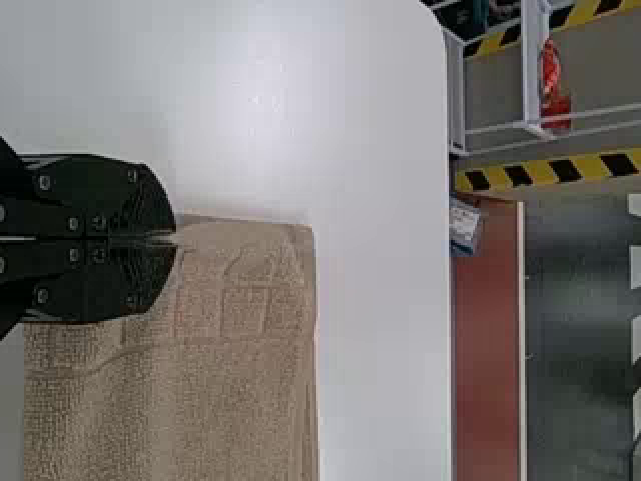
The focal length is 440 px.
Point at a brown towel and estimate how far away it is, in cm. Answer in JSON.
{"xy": [177, 375], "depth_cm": 22.6}
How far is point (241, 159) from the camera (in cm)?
26.8
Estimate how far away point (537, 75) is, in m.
1.617
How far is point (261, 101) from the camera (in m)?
0.279
